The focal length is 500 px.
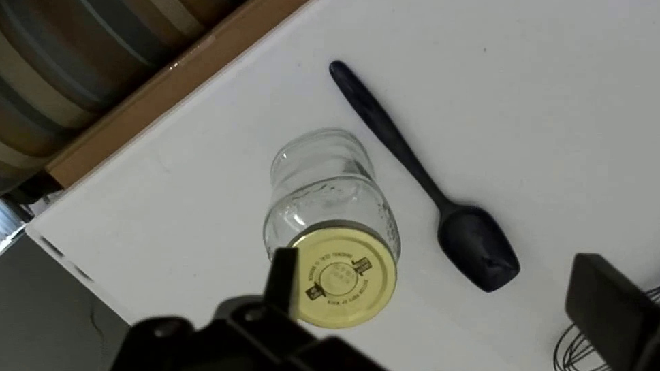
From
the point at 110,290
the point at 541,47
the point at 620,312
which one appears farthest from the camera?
the point at 110,290

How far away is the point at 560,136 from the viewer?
43.3cm

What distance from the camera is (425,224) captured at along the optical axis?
0.46 meters

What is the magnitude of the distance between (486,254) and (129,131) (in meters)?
0.33

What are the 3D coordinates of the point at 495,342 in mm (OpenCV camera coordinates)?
(177, 167, 520)

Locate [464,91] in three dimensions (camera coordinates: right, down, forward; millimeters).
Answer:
(112, -78, 414)

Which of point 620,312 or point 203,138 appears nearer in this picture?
point 620,312

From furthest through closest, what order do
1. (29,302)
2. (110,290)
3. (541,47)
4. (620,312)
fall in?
(29,302) → (110,290) → (541,47) → (620,312)

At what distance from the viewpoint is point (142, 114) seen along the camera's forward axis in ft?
1.46

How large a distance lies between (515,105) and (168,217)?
1.039ft

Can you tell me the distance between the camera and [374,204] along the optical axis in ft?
0.97

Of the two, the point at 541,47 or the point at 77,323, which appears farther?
the point at 77,323

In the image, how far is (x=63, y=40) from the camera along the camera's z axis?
0.43 meters

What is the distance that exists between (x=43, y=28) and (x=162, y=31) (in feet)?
0.30

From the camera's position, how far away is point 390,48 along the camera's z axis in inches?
15.73

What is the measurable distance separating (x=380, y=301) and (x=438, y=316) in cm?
24.7

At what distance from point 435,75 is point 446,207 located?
11.7cm

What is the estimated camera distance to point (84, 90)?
452mm

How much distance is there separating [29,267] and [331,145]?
837 mm

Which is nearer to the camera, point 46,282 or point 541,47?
point 541,47

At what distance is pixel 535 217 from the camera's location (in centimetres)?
46.3

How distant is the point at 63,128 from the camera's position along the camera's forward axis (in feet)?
1.55

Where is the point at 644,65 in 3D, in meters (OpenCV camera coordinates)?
(0.261, -0.099, 0.412)
